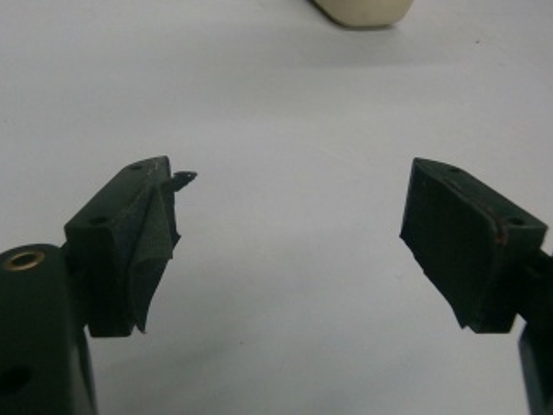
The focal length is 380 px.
(1) ok so the point at (512, 134) and the point at (94, 225), which one is further away from the camera in this shot
Solution: the point at (512, 134)
(2) Estimate the distance that separates the point at (94, 225) and the point at (239, 241). Report lengths in inches. Round it.
Solution: about 3 inches
(3) distance the point at (512, 363) and the point at (94, 161)
Report lengths in inches. Round it.
Solution: about 8 inches
(4) So how far away from us is the point at (113, 351) in this picture, in inches? Round it.
Solution: about 5 inches
(5) Find the depth of the point at (239, 241). Report lengths in inches. Round it.
Solution: about 6 inches
(6) Estimate the distance between the camera and the point at (94, 161). Report lengths in inches. Round it.
Solution: about 6 inches
